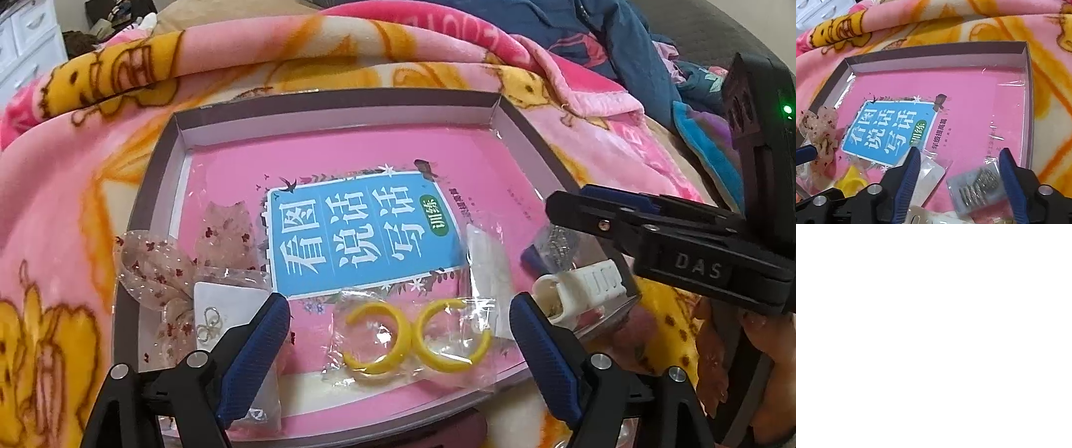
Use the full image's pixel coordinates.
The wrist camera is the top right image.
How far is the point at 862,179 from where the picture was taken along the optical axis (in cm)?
17.2

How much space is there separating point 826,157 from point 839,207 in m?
0.161

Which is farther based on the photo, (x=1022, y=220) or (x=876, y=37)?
(x=876, y=37)

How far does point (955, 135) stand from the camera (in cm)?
19.1

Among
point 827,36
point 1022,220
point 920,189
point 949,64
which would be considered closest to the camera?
point 1022,220

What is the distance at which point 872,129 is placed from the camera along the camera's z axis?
23.3cm

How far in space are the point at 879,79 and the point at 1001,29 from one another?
0.207m

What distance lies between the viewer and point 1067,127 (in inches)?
5.90

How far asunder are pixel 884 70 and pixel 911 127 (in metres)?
0.135

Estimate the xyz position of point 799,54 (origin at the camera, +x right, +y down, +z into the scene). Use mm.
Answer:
(-409, -164, 453)

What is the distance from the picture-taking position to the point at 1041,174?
13.9cm

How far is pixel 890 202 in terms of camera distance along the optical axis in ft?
0.245

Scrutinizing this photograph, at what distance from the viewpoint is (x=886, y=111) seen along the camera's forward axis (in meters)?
0.245

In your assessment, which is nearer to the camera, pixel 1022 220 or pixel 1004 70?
pixel 1022 220

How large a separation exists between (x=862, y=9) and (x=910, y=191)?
1.984ft

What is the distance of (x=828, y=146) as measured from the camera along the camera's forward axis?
22.1 centimetres

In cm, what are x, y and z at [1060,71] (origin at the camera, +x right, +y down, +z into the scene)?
(14.6, -4.7, 18.8)
